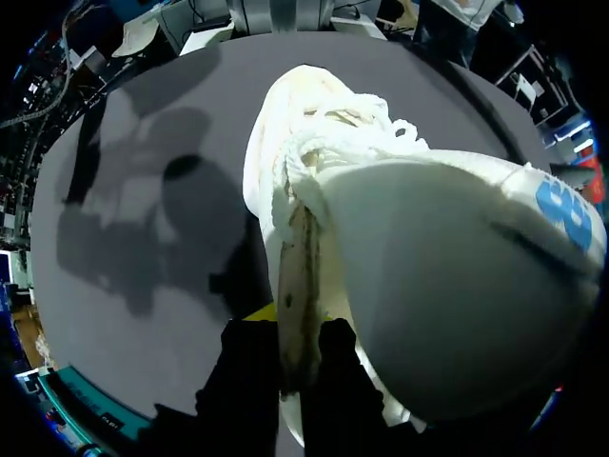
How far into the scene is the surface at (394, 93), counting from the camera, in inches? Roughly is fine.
7 inches
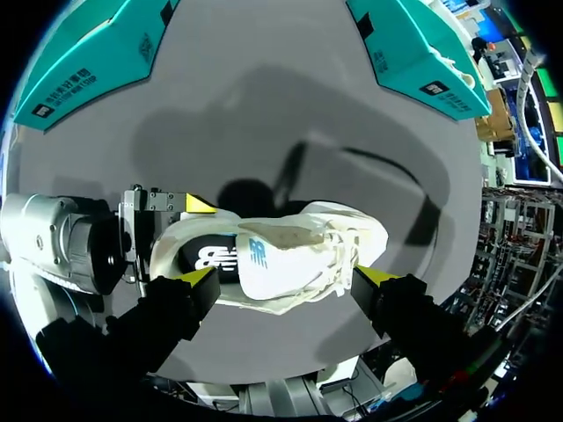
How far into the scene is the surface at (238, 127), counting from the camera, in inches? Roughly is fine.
9 inches
